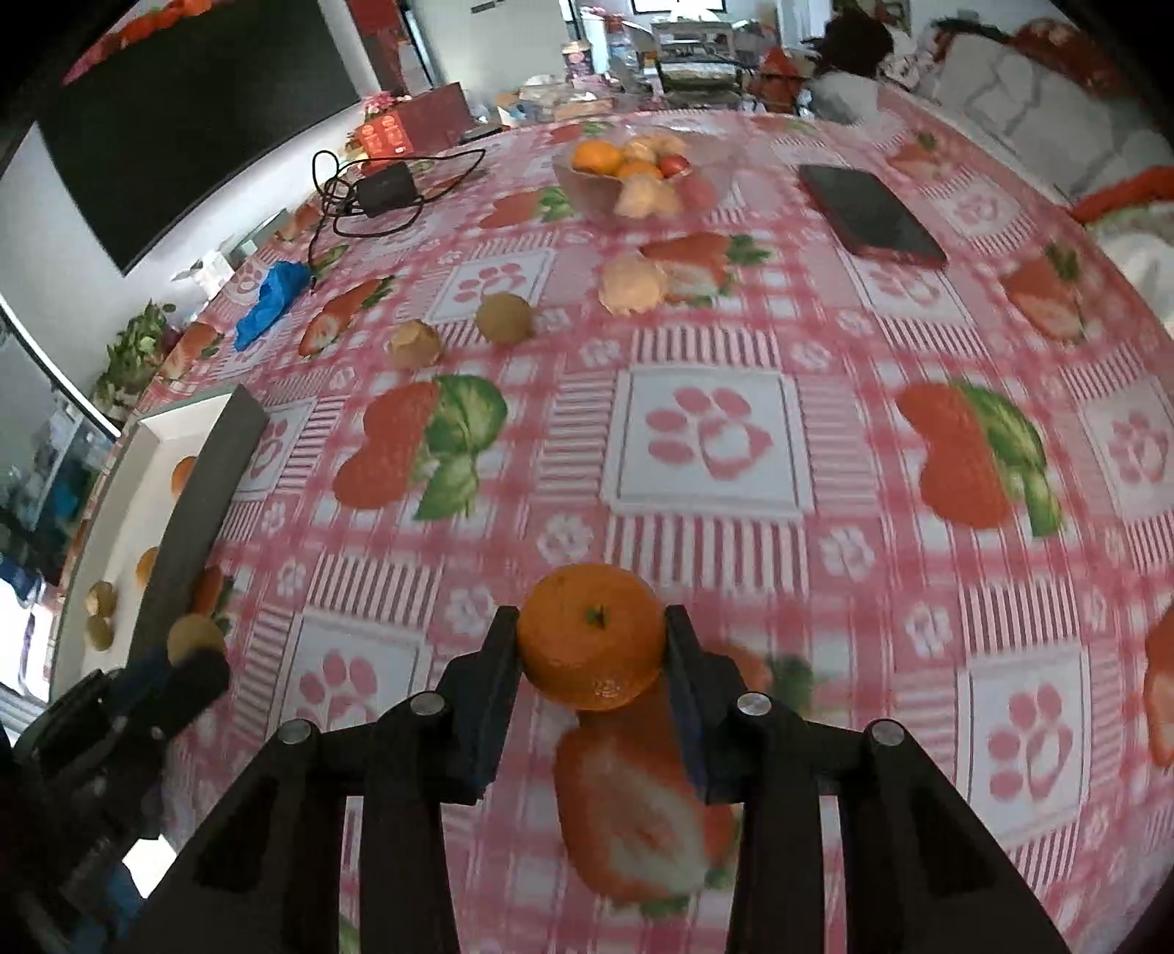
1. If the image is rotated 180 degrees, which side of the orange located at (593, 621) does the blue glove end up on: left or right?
right
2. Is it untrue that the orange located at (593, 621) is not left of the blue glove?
no
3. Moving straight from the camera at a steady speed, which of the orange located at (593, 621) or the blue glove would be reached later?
the blue glove
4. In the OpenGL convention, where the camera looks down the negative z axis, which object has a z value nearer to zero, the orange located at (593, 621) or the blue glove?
the orange
